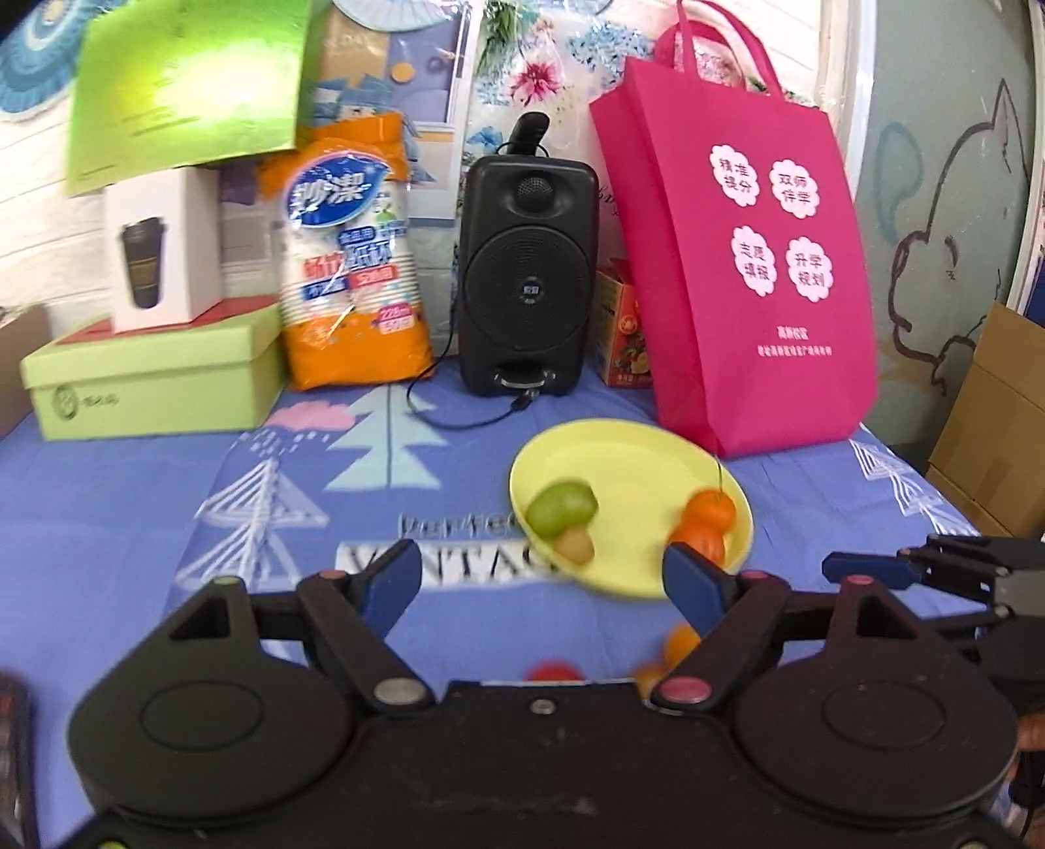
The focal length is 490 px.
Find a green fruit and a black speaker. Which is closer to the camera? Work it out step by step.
Green fruit: pixel (563, 505), depth ≈ 31.1 cm
Black speaker: pixel (528, 255), depth ≈ 41.8 cm
Comparison: 31.1 < 41.8
Answer: green fruit
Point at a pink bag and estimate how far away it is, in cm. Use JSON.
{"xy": [738, 219], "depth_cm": 42.8}
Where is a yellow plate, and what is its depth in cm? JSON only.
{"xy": [644, 473], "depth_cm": 40.1}
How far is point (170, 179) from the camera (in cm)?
29.7
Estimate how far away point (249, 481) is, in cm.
32.7
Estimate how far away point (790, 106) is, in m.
0.444
